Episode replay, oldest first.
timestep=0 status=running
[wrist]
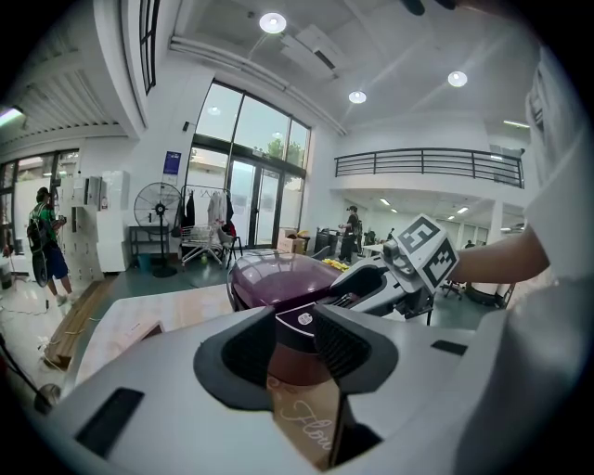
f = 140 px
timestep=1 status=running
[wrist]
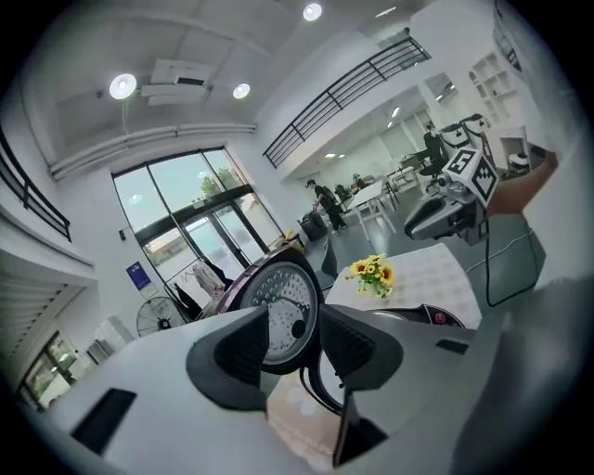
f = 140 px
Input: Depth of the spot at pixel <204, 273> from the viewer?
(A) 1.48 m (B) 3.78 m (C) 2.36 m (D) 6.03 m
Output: C
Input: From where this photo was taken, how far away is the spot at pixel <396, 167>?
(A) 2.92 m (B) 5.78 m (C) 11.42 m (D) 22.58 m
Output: B
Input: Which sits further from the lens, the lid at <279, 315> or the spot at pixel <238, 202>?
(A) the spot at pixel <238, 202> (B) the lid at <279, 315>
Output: A
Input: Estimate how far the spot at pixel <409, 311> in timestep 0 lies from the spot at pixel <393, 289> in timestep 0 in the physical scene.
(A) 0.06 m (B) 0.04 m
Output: A
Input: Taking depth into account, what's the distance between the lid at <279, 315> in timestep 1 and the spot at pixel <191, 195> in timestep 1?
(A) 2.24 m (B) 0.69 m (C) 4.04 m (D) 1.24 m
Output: C
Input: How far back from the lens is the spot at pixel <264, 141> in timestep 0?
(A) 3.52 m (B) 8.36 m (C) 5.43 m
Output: A
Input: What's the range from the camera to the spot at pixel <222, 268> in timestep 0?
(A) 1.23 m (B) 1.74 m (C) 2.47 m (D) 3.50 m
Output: C
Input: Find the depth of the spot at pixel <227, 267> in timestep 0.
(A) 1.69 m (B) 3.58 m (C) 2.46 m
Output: C
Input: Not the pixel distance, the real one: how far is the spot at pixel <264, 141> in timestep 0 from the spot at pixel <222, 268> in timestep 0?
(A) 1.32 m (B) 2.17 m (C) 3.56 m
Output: C
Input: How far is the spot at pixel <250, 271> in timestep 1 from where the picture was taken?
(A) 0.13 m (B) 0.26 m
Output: B
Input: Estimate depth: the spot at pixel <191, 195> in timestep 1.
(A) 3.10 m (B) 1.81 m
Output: A
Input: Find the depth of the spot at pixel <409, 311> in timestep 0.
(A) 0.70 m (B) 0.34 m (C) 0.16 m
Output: C
